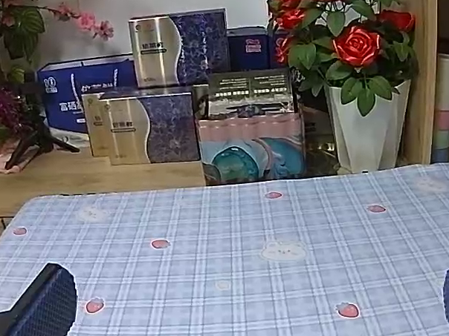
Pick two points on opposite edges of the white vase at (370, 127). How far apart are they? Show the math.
Real size ≈ 14.1 cm
Edges: (333, 130), (402, 125)
Apparent size = sqrt((402 - 333)^2 + (130 - 125)^2) = 69 px
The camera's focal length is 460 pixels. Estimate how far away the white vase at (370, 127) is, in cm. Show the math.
Distance from the camera = focal length * real size / apparent size = 460 * 14.1 / 69 = 94.0 cm
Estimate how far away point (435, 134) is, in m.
0.900
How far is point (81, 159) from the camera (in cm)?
110.0
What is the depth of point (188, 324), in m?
0.516
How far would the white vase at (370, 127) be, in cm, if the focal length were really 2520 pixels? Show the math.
Distance from the camera = focal length * real size / apparent size = 2520 * 14.1 / 69 = 515.0 cm
